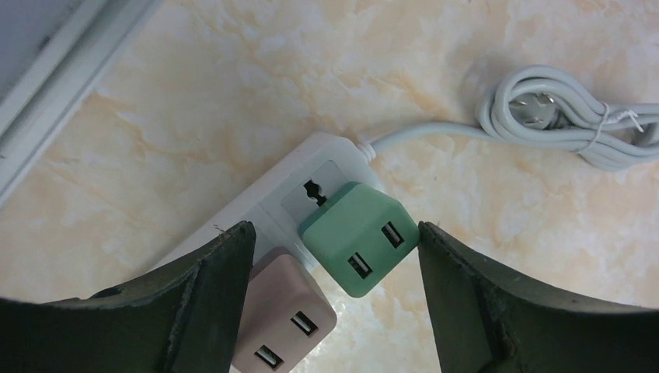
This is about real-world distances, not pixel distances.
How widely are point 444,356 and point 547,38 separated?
0.239 m

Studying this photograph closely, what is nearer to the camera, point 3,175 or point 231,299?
point 231,299

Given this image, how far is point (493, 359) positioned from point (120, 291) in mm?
87

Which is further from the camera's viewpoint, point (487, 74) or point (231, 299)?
point (487, 74)

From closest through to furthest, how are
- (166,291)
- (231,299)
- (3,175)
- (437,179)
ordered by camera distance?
(166,291)
(231,299)
(3,175)
(437,179)

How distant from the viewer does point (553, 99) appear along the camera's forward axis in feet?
0.665

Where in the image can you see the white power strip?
(260, 198)

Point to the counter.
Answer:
(233, 78)

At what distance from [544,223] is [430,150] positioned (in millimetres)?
116

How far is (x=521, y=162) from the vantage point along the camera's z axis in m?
0.245

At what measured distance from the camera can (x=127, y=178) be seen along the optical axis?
0.576 ft

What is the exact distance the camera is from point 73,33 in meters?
0.164

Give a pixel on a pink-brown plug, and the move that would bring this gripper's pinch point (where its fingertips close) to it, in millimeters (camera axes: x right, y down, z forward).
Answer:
(283, 326), offset (-20, 34, -23)

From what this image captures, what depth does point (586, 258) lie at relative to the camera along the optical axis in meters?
0.273

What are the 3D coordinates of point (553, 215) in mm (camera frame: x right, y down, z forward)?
(170, 23, 258)

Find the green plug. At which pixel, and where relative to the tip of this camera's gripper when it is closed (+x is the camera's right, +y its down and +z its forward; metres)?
(358, 236), offset (0.009, 0.000, -0.019)

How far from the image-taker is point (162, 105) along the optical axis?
0.579 feet

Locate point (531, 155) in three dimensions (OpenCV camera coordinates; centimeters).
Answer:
(14.5, -2.3, 24.7)

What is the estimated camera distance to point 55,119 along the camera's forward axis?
0.539 feet

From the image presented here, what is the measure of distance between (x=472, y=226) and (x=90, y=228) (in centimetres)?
23.4

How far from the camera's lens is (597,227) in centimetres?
27.3
